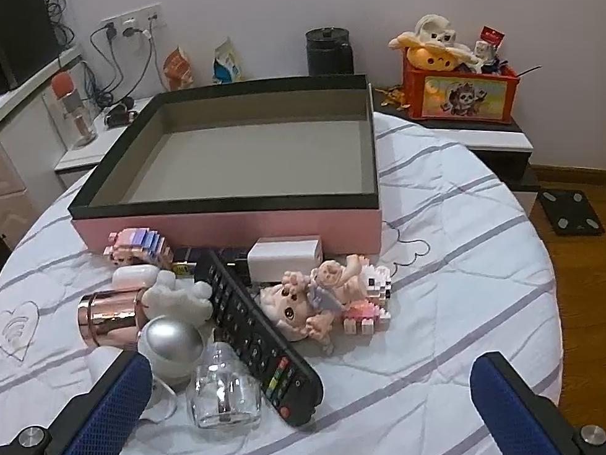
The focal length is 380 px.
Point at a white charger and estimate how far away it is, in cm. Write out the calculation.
Location: (285, 255)
Endpoints: (248, 266), (322, 246)
Apparent size = sqrt((322 - 248)**2 + (266 - 246)**2) = 77 px
Actual size ~ 5.6 cm
Distance from the camera = focal length * actual size / apparent size = 380 * 5.6 / 77 = 27.6 cm
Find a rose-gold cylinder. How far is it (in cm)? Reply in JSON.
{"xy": [111, 315], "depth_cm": 24.9}
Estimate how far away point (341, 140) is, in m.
0.426
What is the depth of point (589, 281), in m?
1.076
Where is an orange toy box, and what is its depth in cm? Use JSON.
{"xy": [461, 92], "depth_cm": 96.1}
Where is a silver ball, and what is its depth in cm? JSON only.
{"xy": [173, 347], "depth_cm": 23.5}
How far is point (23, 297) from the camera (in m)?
0.309
